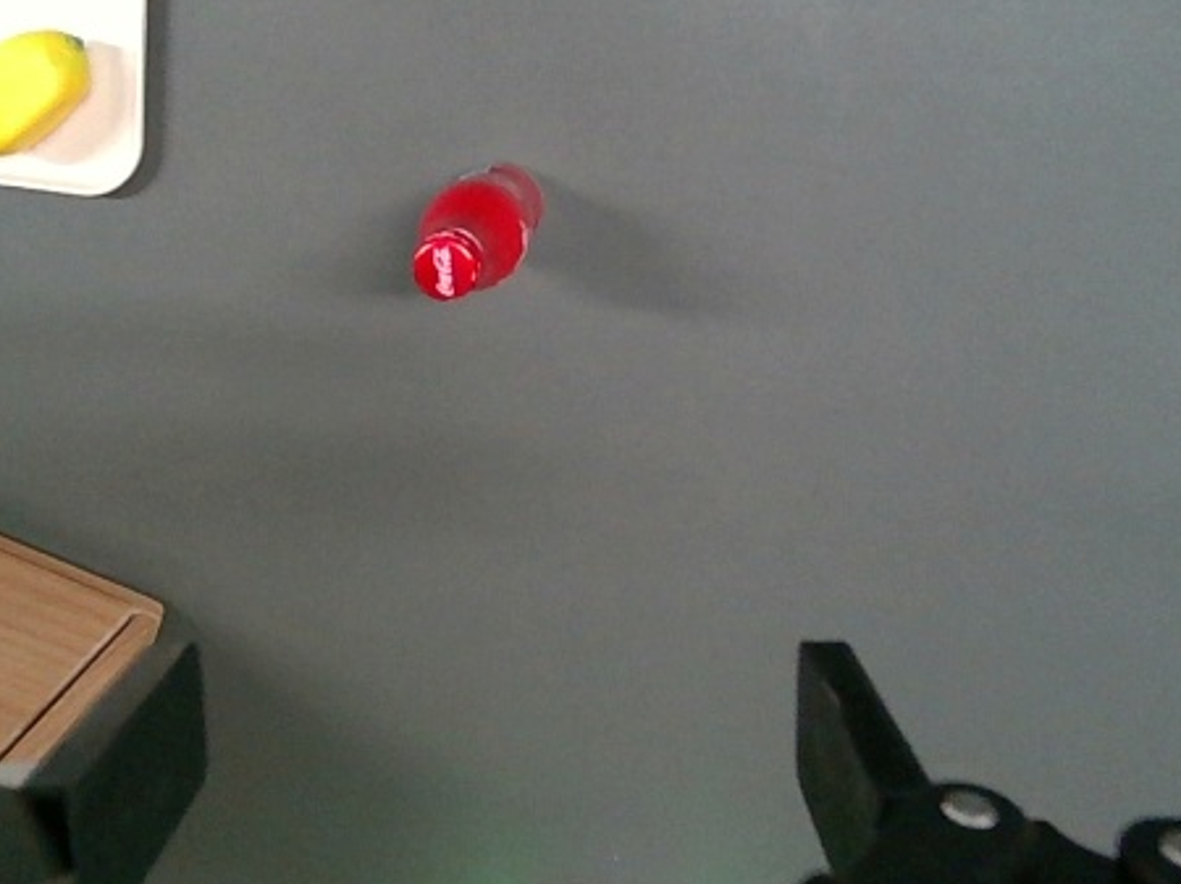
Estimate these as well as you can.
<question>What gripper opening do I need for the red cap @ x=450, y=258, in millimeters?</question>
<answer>approximately 27 mm</answer>
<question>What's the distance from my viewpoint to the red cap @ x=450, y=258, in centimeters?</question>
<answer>approximately 41.9 cm</answer>
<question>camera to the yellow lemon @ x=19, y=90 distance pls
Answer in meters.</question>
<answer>approximately 0.535 m</answer>
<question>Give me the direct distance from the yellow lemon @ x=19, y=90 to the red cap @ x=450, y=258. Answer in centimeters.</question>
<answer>approximately 28.4 cm</answer>
